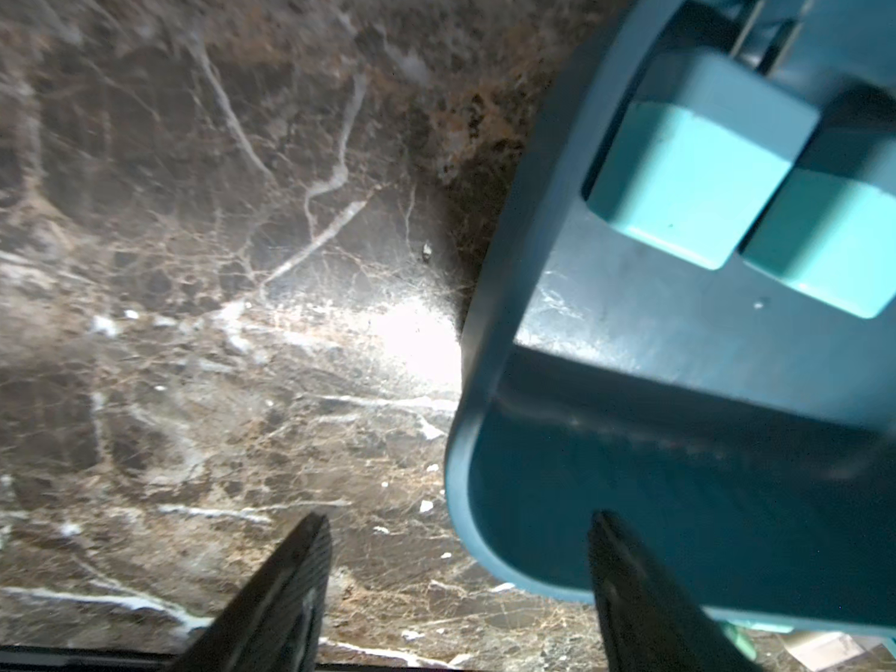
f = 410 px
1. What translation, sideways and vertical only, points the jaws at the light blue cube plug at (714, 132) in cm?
Right 6.5 cm, up 7.8 cm
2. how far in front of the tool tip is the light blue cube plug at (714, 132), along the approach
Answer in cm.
Approximately 4.7 cm
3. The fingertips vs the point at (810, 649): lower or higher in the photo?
Higher
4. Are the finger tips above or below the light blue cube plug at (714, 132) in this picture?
Below
